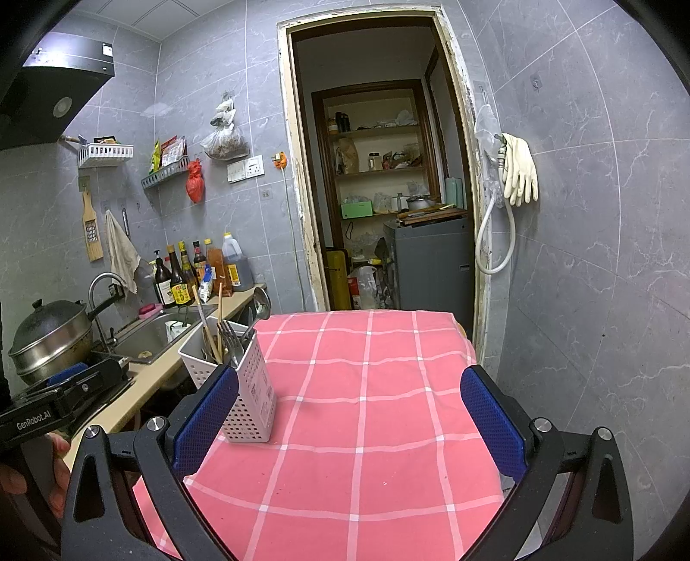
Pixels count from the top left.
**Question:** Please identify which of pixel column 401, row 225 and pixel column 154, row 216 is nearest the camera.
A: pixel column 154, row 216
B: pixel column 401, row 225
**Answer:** A

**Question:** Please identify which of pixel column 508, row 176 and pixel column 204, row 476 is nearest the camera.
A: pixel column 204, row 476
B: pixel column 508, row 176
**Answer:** A

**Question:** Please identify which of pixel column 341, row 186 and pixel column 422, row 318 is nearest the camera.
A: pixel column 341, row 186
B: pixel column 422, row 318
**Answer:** B

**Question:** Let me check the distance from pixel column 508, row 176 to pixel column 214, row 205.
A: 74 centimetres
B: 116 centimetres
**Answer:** B

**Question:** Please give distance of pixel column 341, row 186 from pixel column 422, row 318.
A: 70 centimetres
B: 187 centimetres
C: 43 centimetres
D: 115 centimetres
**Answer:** B

